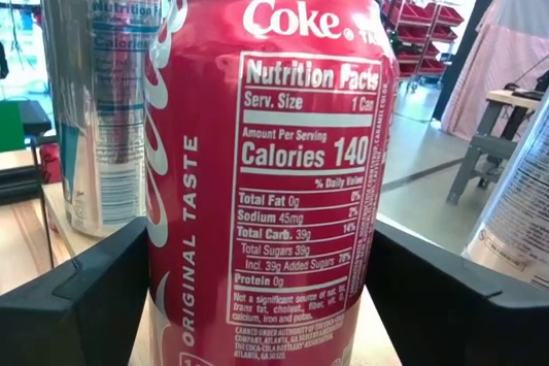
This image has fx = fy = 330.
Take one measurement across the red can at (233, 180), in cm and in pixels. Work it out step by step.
Actual size: about 5.4 cm
Opposite edges: (147, 180), (380, 180)
Apparent size = 380 - 147 = 233 px
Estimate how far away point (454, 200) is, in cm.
252.3
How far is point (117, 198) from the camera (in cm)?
17.3
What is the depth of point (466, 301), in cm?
6.2
